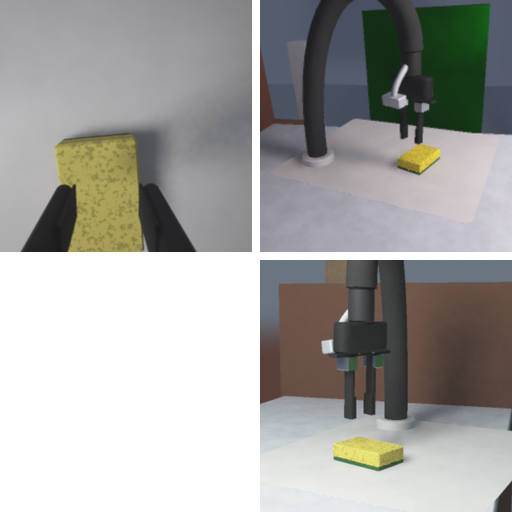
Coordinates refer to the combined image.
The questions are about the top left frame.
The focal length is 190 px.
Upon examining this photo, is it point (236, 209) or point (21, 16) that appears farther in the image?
point (236, 209)

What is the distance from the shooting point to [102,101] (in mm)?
182

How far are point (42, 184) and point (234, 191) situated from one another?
20.0 centimetres

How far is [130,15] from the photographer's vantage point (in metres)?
0.177

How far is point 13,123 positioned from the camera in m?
0.174

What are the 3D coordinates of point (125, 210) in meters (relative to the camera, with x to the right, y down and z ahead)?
(-0.001, 0.074, 0.165)

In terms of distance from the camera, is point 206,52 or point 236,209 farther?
point 236,209

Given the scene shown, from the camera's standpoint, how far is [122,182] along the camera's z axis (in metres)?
0.162

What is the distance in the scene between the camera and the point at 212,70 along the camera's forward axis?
0.626 ft

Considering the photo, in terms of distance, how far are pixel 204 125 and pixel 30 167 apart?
18.0cm

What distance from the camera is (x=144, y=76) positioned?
0.184 m

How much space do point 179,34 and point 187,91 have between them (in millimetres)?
53

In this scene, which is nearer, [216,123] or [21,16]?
[21,16]

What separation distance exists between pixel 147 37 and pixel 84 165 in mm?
130

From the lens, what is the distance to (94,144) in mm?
155

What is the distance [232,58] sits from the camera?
19.2 cm

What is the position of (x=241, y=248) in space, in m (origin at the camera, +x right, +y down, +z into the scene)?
(0.126, 0.135, 0.217)
